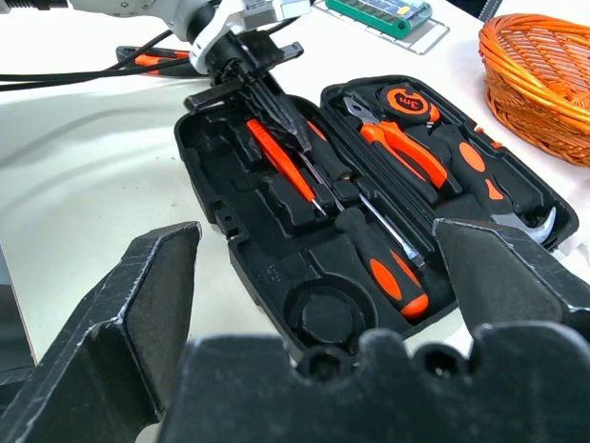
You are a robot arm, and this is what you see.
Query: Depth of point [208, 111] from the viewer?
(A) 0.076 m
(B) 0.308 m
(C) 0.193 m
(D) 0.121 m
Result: (B) 0.308 m
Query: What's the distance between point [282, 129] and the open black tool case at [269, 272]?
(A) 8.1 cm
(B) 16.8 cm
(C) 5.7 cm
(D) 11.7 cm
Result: (D) 11.7 cm
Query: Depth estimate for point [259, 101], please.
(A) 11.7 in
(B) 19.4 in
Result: (A) 11.7 in
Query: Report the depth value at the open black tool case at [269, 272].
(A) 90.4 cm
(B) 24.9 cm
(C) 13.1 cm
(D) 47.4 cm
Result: (B) 24.9 cm
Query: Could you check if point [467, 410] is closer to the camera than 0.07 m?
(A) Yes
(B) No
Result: (A) Yes
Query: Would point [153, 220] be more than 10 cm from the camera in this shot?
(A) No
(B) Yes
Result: (B) Yes
